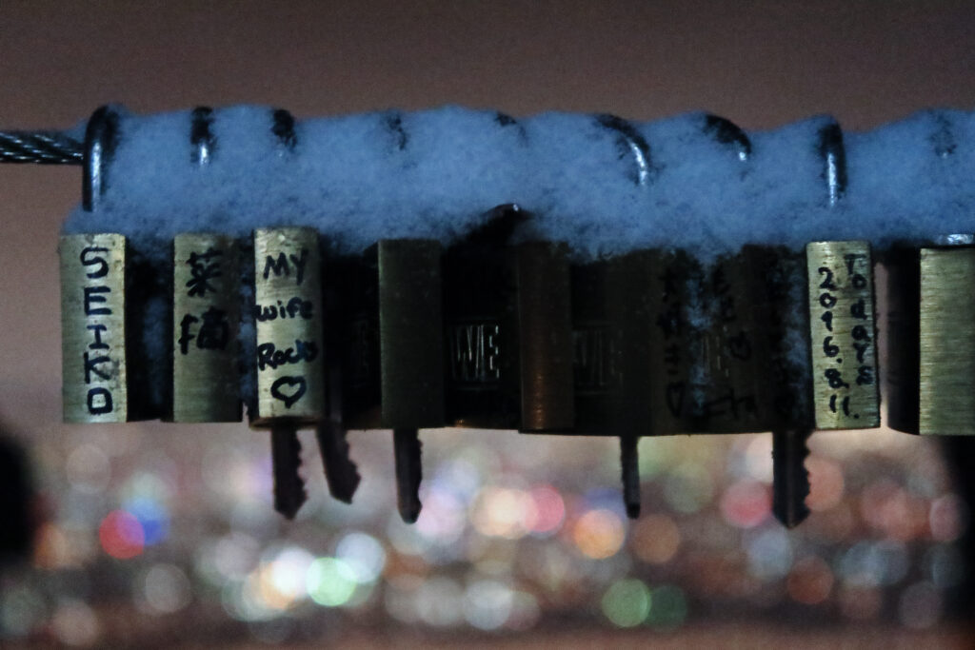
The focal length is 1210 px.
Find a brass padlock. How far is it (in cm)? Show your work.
Location: (288, 327)
Edge pixels: (286, 228), (289, 421)
Apparent size = √((289 − 286)² + (421 − 228)²) = 193 px
Real size ≈ 3.4 cm
Depth = focal length × real size / apparent size = 1210 × 3.4 / 193 = 21.3 cm
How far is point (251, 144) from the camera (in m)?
0.22
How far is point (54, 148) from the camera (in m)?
0.22
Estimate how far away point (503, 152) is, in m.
0.23
